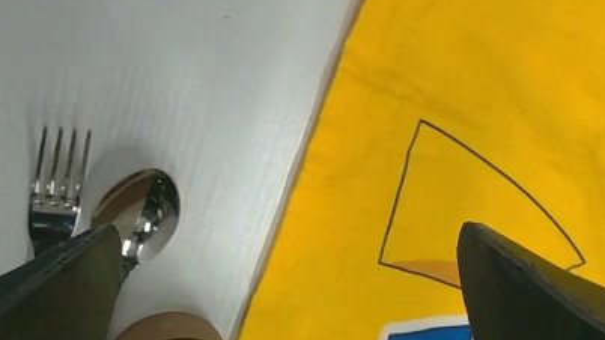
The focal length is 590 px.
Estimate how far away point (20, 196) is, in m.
0.283
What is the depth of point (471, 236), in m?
0.139
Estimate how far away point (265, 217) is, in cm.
32.7
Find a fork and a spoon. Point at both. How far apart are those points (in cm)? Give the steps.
Fork: pixel (56, 193), depth ≈ 28.6 cm
Spoon: pixel (137, 211), depth ≈ 27.6 cm
Gap in the image plane ≈ 4.3 cm
Depth gap = 28.6 - 27.6 = 1.0 cm
Straight-line distance = √(gap in the image plane² + depth gap²) = √(4.3² + 1.0²) = 4.4 cm
